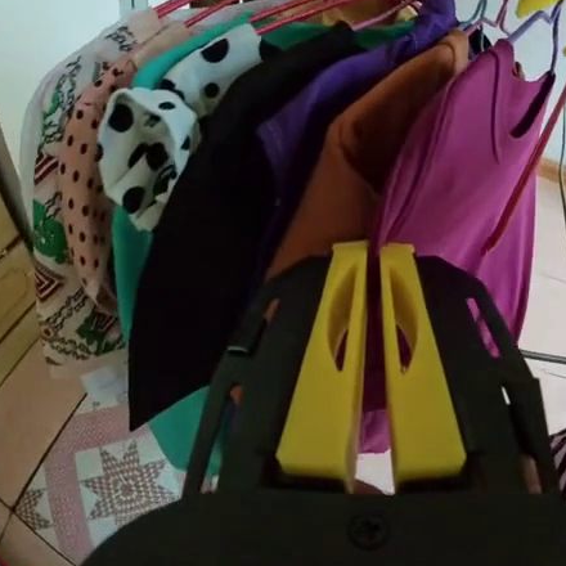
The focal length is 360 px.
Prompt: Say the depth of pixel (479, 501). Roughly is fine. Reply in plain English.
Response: 5 cm, roughly.

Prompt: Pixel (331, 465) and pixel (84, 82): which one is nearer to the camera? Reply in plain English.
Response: Pixel (331, 465), by the look of it.

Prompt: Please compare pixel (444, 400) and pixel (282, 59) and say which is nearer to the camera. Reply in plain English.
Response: Pixel (444, 400), by the look of it.

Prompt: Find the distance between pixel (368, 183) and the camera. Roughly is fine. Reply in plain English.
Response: About 23 cm from the camera.

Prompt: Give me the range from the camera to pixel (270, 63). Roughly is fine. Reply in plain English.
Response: Close to 22 cm.

